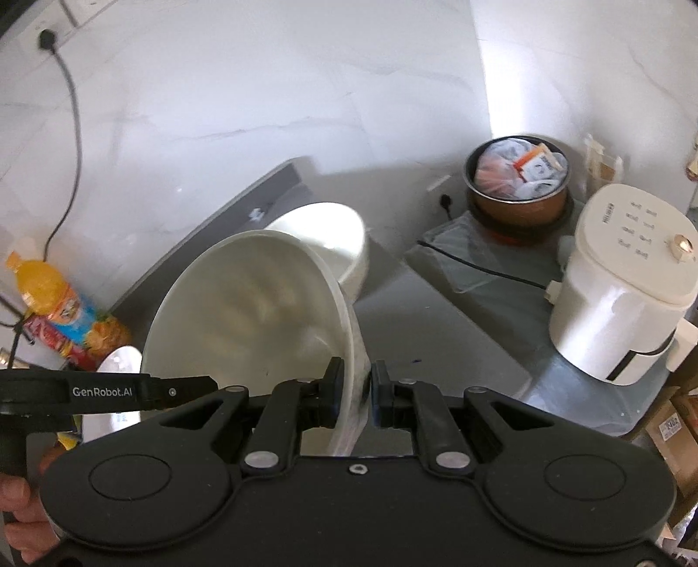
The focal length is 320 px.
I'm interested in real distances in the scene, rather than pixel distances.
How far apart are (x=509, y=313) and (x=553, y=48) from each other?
1.906ft

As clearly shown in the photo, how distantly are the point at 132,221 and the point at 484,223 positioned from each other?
68.6 cm

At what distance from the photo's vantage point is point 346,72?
512 mm

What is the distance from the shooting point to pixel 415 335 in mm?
334

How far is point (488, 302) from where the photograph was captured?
595mm

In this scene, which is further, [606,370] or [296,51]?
[296,51]

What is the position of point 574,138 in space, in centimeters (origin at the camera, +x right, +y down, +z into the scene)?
(50.3, -35.3, 57.9)

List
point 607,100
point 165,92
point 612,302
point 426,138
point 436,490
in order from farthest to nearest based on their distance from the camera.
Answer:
point 426,138
point 607,100
point 165,92
point 612,302
point 436,490

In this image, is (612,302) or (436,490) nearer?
(436,490)

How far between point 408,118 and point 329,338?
62.9 centimetres

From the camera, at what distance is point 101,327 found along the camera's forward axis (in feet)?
1.421

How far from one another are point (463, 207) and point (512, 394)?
0.734 meters

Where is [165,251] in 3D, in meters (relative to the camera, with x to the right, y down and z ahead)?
(-0.358, -0.071, 0.521)

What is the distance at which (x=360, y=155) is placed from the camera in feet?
2.103

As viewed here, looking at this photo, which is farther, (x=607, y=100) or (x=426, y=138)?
(x=426, y=138)

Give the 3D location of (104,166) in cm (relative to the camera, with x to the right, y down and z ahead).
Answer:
(-40.8, -19.6, 37.2)

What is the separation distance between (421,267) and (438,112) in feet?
1.241

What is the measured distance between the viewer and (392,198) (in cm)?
76.1

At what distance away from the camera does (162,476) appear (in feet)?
0.147

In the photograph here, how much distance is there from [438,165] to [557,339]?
0.522 m

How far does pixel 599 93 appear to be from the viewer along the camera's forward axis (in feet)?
1.444

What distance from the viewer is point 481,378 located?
28.3 centimetres

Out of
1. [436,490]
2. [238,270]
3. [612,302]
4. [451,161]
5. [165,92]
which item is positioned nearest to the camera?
[436,490]
